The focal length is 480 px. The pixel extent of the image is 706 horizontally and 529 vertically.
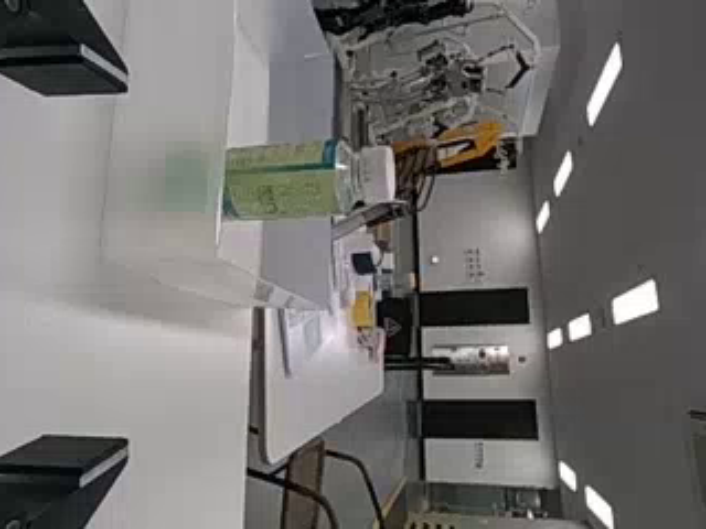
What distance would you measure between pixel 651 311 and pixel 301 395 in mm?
4080

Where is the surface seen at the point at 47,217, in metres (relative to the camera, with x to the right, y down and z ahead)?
(-0.179, -0.028, 0.280)

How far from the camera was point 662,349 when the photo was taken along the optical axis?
3876 mm

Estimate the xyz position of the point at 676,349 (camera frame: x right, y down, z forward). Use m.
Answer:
(2.511, 0.661, 3.671)

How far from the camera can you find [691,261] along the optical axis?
136.98 inches

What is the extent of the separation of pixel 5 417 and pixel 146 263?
0.393ft

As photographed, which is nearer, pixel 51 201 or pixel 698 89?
pixel 51 201

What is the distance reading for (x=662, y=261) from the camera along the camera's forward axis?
12.748ft

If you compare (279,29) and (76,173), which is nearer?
(76,173)

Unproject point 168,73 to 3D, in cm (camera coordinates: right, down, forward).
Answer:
(-12.8, -13.3, 33.2)

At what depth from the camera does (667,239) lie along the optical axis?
383.5cm

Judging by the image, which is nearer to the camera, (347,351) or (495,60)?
(347,351)

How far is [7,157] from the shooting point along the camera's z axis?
0.256m

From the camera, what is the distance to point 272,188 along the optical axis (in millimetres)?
336

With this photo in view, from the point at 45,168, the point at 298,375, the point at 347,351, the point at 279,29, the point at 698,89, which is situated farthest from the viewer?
the point at 698,89

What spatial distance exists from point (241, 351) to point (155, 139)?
263mm

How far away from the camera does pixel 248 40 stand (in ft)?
1.865

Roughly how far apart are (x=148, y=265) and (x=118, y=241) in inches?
1.01

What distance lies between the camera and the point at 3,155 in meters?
0.253

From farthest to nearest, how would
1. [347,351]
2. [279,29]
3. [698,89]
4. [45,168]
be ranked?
[698,89] → [347,351] → [279,29] → [45,168]

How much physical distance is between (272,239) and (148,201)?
26.7cm

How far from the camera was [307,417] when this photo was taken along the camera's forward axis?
102.5cm

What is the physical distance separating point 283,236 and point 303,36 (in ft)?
0.802
